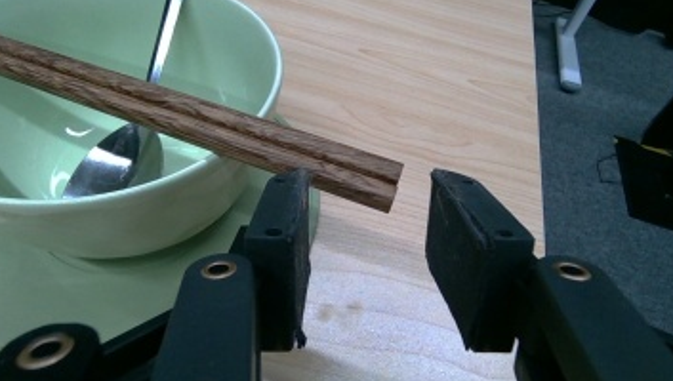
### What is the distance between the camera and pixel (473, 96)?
26.4cm

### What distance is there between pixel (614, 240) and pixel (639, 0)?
125.9cm

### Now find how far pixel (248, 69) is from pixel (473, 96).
15.5cm

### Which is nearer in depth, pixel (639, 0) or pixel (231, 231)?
pixel (231, 231)

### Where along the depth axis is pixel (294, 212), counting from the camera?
8.0cm

